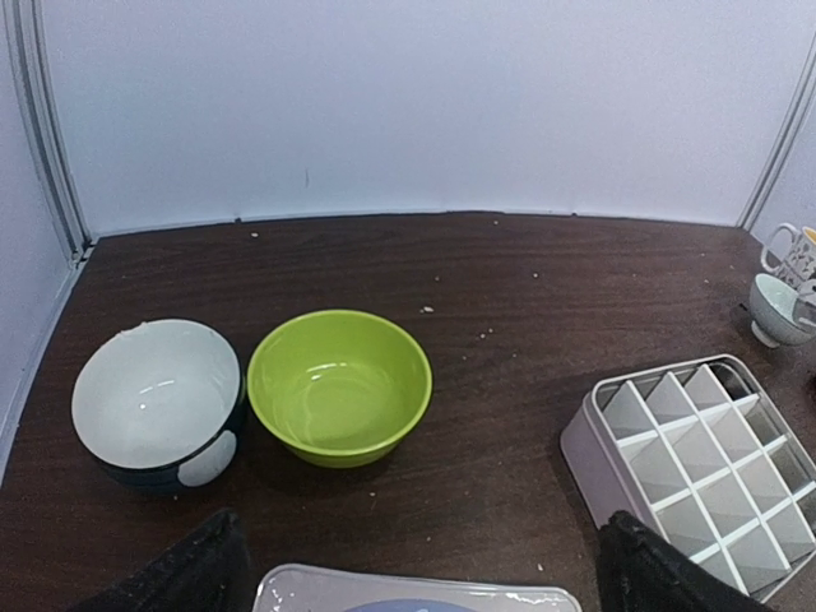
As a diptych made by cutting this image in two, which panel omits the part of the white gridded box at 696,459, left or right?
Left.
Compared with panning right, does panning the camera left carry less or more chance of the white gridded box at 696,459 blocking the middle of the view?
Less.
